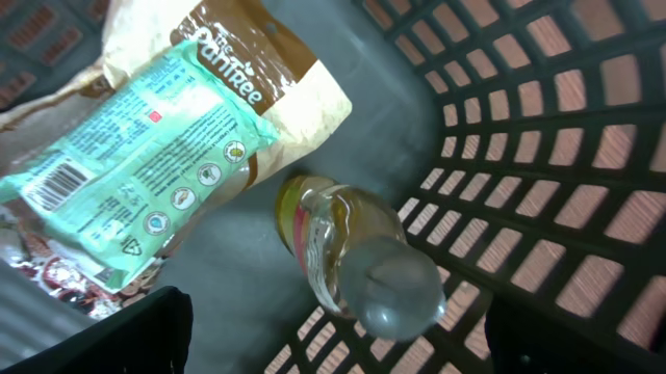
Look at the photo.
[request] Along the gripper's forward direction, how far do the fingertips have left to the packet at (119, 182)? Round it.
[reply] approx. 9 cm
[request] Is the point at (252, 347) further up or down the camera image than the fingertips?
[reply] down
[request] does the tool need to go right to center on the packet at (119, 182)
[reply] no
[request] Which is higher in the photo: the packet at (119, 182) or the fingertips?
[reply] the packet at (119, 182)
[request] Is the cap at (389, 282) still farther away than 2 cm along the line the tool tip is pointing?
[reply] no
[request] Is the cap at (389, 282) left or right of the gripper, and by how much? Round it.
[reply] right 2 cm
